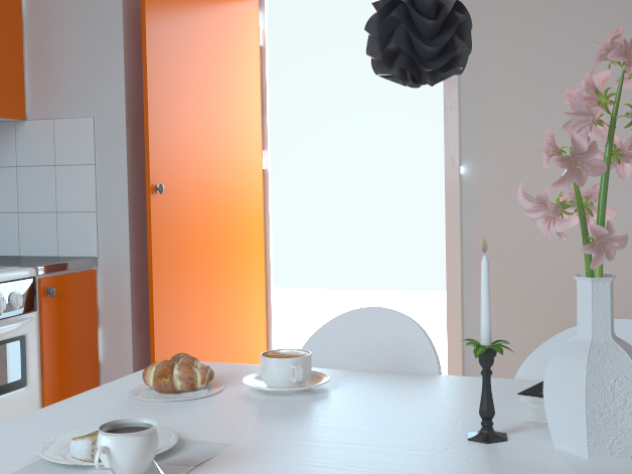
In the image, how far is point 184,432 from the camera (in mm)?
1368

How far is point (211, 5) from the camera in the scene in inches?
149

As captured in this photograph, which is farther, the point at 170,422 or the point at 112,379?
the point at 112,379

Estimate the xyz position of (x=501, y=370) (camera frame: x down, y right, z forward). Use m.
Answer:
(0.59, 0.82, 3.92)

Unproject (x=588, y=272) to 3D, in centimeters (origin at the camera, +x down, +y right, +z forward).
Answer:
(5, 37, 122)

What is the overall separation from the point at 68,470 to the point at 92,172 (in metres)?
2.45

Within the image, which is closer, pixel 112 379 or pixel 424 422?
pixel 424 422

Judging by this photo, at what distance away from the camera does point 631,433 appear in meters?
1.18

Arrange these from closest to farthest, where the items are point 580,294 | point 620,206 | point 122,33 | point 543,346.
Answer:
point 580,294, point 543,346, point 122,33, point 620,206

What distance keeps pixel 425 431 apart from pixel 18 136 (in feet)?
9.05

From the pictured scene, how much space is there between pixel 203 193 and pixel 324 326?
1825 millimetres

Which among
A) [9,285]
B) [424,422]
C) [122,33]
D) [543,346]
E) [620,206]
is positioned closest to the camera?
[424,422]

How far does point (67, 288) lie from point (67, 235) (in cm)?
30

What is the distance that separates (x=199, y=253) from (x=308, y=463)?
2583 mm

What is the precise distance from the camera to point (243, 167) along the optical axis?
4.04 metres

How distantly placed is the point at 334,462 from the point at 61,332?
234 cm

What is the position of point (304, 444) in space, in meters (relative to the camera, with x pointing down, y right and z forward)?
(0.30, -0.02, 1.29)

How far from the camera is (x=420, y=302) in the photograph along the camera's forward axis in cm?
1602

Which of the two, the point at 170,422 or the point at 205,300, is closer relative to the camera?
the point at 170,422

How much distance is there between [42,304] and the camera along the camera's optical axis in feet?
10.6

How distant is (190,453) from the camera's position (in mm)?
1261

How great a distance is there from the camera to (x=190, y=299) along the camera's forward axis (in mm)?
3675

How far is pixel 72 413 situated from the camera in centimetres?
150
